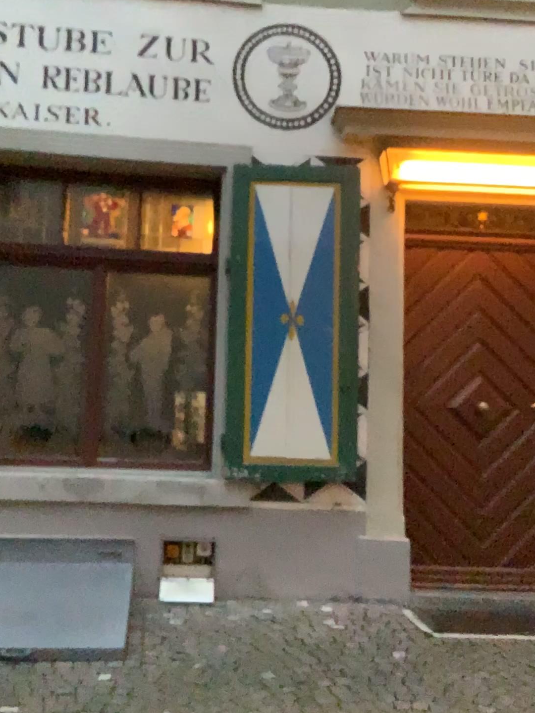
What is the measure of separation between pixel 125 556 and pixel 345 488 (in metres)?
1.34

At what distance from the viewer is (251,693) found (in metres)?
3.29

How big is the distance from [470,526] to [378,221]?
1967 millimetres

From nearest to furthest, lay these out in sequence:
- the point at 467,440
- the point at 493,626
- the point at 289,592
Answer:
the point at 493,626, the point at 289,592, the point at 467,440

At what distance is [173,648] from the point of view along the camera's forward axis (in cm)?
375

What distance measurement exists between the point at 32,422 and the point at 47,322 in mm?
626

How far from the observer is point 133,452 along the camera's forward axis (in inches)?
192

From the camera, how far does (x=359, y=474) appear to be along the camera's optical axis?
15.8 ft

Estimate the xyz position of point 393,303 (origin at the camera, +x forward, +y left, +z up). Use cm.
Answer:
(496, -78, 33)

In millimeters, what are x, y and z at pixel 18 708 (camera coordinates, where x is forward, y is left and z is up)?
(3139, 979, -1379)

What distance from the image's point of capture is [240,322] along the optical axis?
4756mm

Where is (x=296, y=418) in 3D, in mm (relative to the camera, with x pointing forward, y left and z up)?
(4705, -171, -366)

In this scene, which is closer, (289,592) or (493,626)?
(493,626)

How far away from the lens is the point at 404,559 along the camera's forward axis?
477 centimetres

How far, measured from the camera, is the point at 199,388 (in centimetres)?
497

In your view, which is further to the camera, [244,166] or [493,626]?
[244,166]

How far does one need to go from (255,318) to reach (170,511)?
1.24 metres

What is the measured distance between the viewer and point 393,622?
4.14m

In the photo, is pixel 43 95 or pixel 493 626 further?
pixel 43 95

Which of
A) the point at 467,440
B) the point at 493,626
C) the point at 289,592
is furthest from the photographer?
the point at 467,440

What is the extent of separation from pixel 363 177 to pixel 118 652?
305 centimetres

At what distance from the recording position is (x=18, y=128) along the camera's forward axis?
473 cm

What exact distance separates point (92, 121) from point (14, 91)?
0.54 meters
